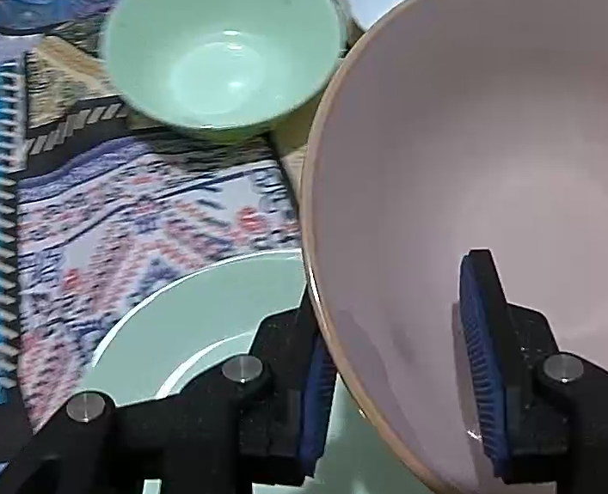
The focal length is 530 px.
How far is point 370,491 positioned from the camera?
210 mm

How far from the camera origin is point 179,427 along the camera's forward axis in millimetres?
75

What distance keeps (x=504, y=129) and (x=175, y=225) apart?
7.02 inches

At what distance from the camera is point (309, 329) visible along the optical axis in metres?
0.097

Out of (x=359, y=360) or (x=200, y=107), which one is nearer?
(x=359, y=360)

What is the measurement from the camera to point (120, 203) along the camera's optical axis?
280 mm

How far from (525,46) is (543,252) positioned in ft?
0.205

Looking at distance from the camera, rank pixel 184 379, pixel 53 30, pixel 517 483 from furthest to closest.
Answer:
pixel 53 30
pixel 184 379
pixel 517 483

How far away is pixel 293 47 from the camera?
12.73 inches

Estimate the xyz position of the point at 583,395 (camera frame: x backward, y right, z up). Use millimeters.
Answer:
(-70, 40, -24)

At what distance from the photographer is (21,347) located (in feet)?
0.834

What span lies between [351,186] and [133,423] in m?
0.067

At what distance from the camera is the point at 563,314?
5.65 inches

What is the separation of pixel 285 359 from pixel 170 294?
6.14 inches

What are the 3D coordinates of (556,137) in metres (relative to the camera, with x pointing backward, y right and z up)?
(-0.150, 0.079, 0.033)

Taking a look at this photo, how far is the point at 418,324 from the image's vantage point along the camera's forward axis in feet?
0.409

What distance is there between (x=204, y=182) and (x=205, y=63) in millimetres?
103

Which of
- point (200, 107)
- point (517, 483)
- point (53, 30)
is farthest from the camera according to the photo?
point (53, 30)

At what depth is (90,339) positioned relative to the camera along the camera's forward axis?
0.248 meters

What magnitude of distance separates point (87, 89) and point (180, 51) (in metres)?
0.069

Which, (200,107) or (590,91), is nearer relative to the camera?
(590,91)

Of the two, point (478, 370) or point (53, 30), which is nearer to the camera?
point (478, 370)

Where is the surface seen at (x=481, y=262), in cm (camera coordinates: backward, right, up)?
(-11.1, 3.8, -0.4)
